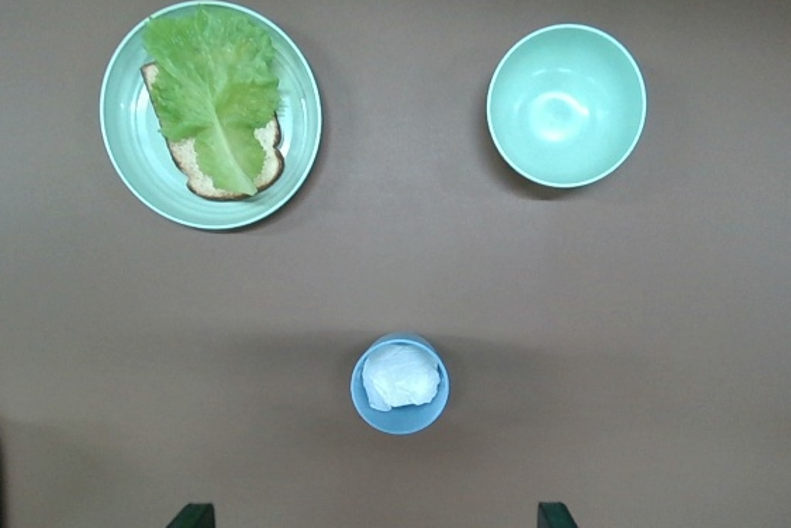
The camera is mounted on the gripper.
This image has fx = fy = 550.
> Which object is smaller, the lettuce leaf or the white tissue, in terms of real physical size?
a: the lettuce leaf
b: the white tissue
b
> in this photo, which way does the lettuce leaf have to slide to end up at the mint-green bowl seen at column 566, row 99: right or left?
a: left
b: right
b
> To place the blue cup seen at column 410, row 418 at the lettuce leaf, would a person move it down or up in the picture?
a: down
b: up
b
> Moving the blue cup horizontally to reach the lettuce leaf: right or left?
a: right
b: left
b
> In the displayed image, does the lettuce leaf lie down or up relative to the white tissue?
a: down
b: up
b
